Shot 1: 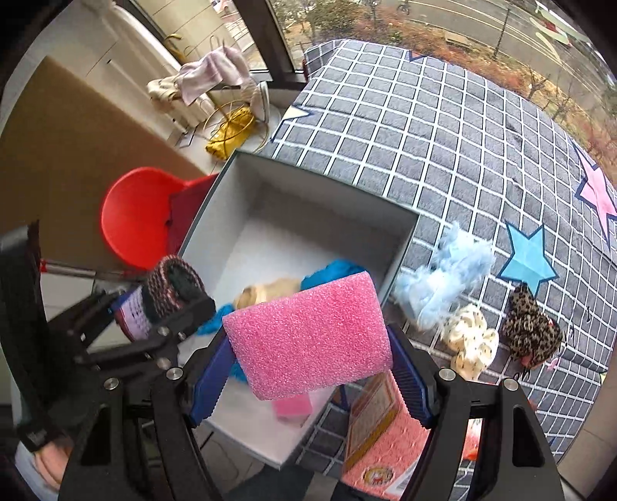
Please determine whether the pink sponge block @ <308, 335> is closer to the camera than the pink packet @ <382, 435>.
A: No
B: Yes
B
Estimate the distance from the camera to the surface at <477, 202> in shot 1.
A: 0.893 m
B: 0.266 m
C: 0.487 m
B
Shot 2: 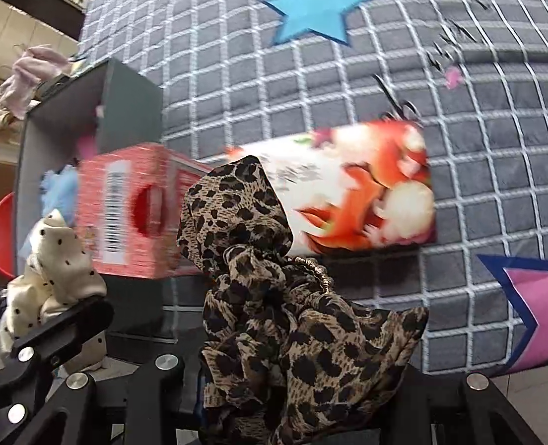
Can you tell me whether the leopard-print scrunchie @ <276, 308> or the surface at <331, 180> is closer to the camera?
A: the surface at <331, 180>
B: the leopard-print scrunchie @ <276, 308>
B
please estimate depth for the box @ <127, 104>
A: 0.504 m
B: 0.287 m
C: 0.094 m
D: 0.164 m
B
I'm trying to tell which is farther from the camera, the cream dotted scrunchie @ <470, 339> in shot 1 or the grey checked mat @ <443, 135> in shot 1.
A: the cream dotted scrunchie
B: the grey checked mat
B
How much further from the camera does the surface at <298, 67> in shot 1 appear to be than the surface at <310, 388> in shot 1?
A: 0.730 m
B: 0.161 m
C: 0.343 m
A
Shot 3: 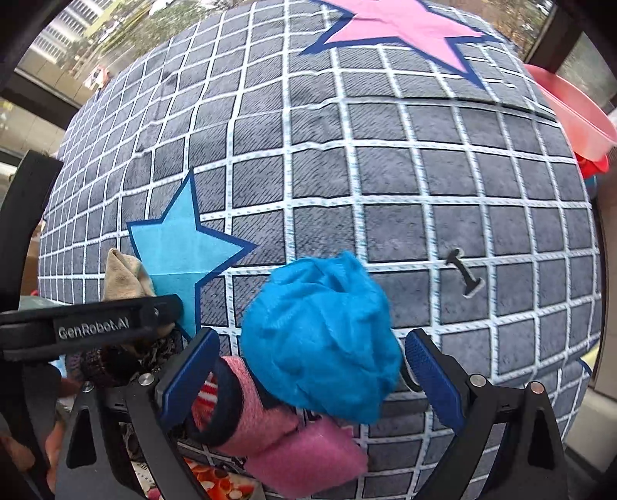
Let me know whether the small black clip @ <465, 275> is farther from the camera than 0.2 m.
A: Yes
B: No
B
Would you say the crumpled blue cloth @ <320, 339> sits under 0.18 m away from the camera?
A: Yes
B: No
A
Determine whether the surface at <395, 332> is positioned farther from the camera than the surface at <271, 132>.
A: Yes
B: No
B
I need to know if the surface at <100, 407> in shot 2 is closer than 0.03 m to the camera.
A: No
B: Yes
A
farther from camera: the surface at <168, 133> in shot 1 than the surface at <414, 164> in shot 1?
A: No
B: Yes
B
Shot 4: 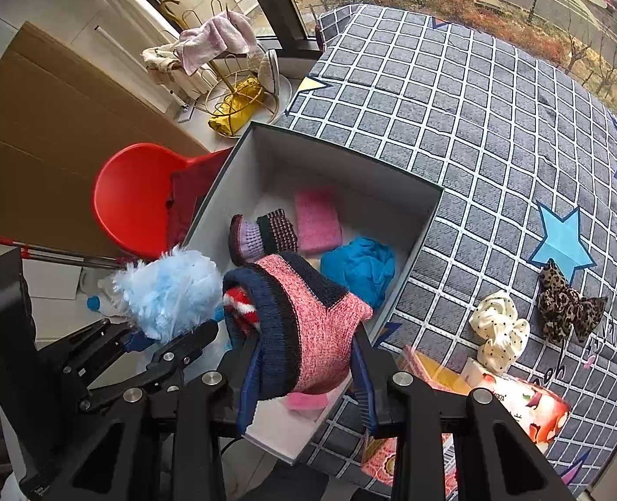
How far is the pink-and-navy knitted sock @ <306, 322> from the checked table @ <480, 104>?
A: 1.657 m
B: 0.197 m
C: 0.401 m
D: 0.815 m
C
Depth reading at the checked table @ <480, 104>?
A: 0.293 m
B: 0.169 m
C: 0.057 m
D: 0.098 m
A
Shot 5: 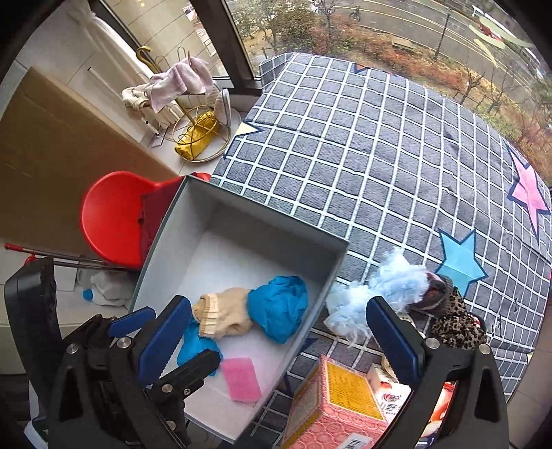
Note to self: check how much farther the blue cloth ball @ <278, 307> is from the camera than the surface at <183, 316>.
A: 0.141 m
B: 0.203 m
A
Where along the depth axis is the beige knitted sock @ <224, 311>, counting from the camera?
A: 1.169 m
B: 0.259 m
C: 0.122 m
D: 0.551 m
B
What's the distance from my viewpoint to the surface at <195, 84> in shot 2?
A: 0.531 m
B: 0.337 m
B
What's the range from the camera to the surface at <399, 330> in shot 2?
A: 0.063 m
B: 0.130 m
A
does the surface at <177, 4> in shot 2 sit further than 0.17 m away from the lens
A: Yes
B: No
A
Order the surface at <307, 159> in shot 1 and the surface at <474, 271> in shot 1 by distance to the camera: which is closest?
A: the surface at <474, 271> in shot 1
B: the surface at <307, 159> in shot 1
A
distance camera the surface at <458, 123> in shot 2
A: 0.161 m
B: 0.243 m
B
